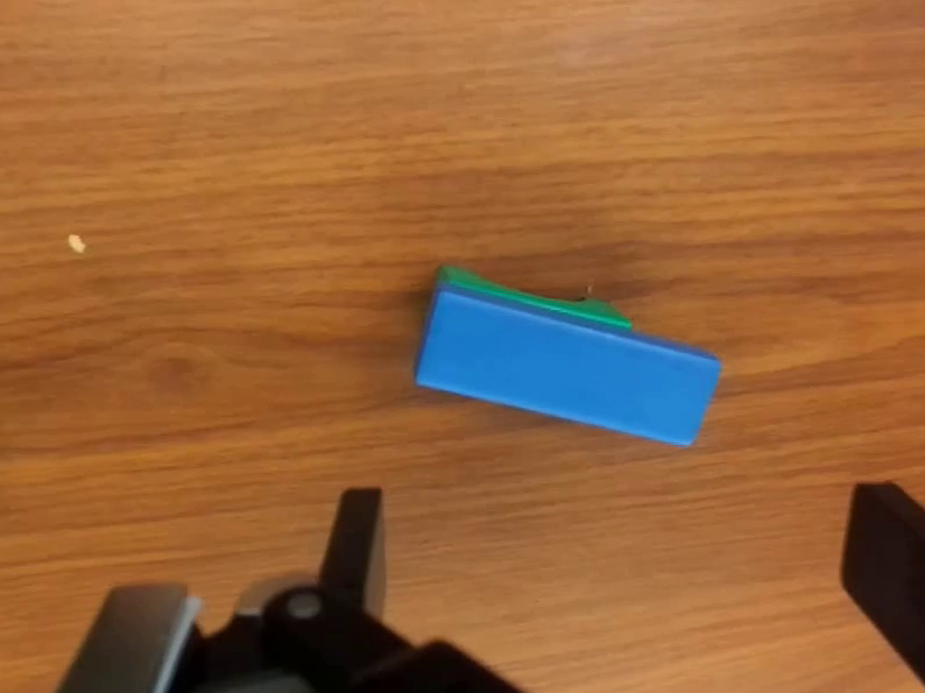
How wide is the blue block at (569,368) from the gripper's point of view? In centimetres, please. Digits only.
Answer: 2.9
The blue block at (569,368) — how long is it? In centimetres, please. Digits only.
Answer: 8.7
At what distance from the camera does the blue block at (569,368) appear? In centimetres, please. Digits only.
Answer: 24.8
